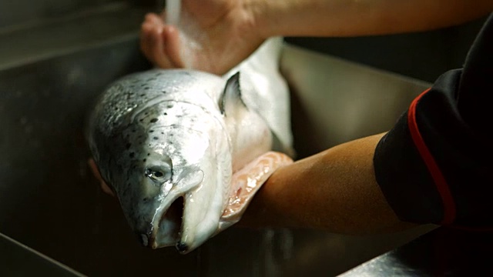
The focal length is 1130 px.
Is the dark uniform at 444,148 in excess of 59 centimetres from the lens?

Yes.

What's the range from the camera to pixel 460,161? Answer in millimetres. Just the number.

1271

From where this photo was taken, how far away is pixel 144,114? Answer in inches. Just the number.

60.9

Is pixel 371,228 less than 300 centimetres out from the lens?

Yes.

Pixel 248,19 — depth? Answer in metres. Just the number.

1.844

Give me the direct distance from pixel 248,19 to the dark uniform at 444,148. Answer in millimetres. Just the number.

641

